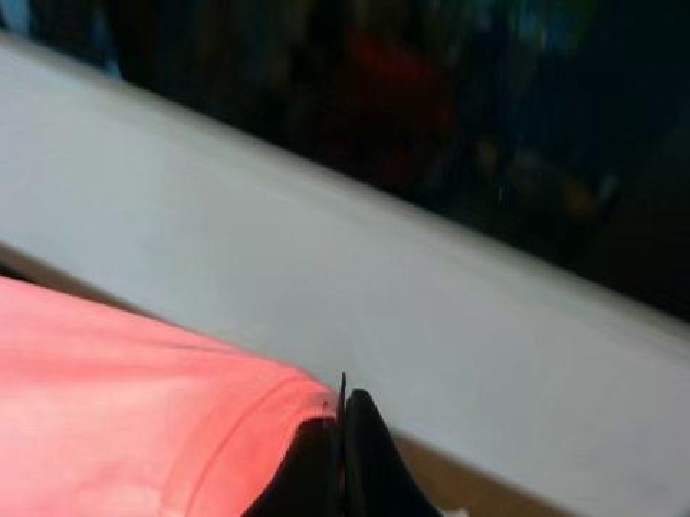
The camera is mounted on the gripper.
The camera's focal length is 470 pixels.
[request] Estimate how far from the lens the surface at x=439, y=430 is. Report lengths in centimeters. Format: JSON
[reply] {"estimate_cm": 80.9}
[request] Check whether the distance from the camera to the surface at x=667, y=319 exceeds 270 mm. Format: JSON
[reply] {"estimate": true}
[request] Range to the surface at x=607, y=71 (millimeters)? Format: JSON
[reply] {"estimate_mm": 566}
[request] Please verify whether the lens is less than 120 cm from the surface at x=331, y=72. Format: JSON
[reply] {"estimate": true}
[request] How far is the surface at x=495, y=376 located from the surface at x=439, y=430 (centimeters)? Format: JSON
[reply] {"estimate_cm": 15.4}
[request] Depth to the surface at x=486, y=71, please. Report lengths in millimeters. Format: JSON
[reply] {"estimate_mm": 600}
